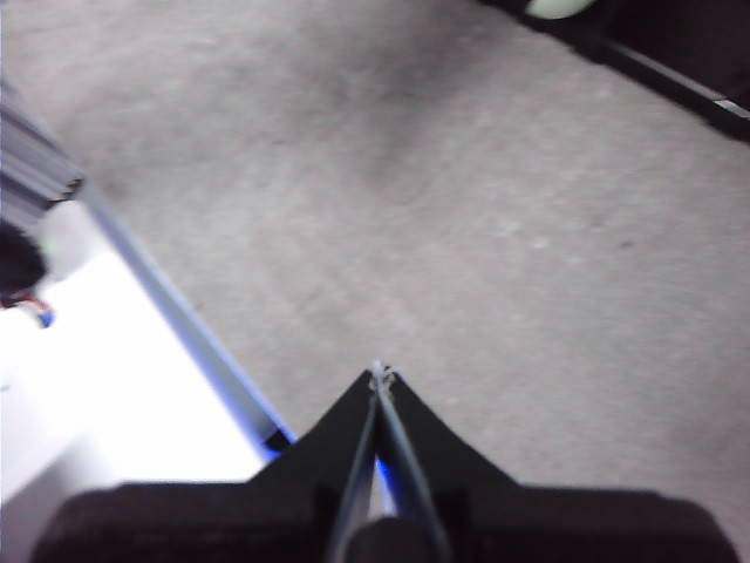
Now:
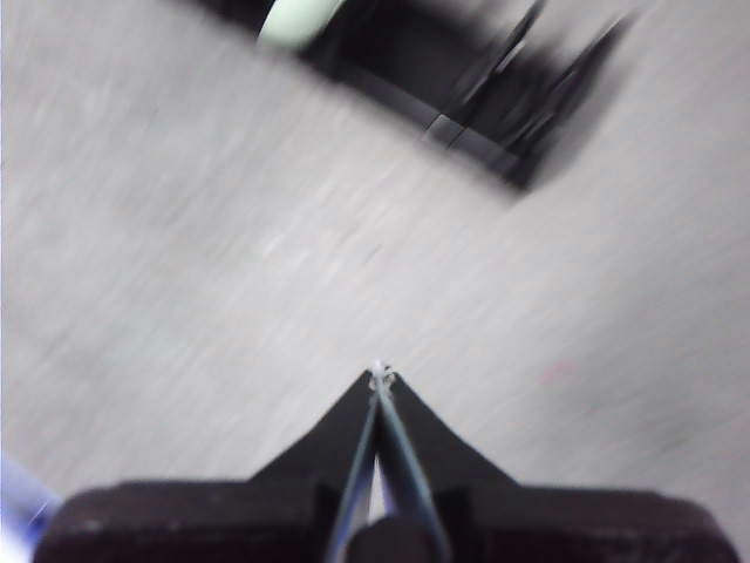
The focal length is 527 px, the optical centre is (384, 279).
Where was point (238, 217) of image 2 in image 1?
[476, 201]
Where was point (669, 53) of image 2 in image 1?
out of view
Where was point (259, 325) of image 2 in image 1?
[486, 312]
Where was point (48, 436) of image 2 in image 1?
[293, 383]
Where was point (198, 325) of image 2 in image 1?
[428, 303]
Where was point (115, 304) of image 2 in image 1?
[357, 274]
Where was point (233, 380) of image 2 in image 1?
[456, 362]
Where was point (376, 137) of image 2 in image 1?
[639, 121]
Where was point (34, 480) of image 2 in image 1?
[278, 419]
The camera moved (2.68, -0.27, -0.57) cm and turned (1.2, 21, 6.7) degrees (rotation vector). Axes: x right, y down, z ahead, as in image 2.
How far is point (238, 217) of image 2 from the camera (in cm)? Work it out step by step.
Match in image 1: (476, 201)
Lens distortion: small
Corrected for the turn = (476, 201) rotated by (-1.2, -21, -6.7) degrees = (272, 213)
Disparity in x = 272 - 238 = 34 px
Pixels from centre = 272 - 384 = -112 px
Depth = (focal length * move right - pixels from centre * move ahead) / disparity = (527 * 2.68 - (-112) * (-0.57)) / 34 = (1412.36 - 63.84) / 34 = 1348.52 / 34 = 39.7 cm
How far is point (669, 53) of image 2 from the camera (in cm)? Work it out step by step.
Match in image 1: out of view, so can't triangulate
Estimated depth ≈ 46.6 cm
